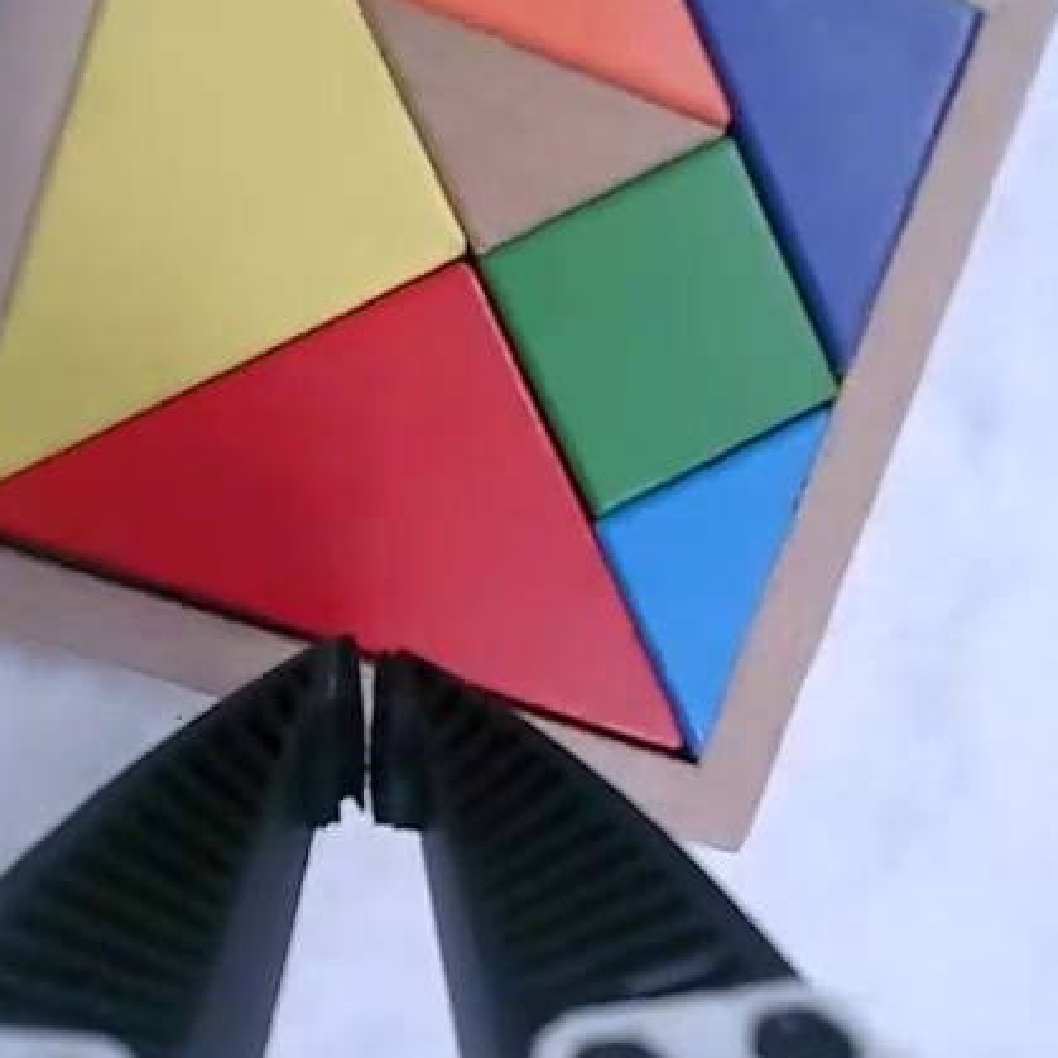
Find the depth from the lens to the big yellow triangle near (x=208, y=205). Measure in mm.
Maybe 145 millimeters.
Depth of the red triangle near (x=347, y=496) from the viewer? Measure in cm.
It's 15.0 centimeters away.
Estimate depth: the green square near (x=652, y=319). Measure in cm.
Depth: 15.0 centimeters.
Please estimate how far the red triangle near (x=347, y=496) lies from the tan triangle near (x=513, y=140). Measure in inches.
Looks like 2.0 inches.
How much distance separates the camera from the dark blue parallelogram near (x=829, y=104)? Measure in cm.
15.0 centimeters, roughly.
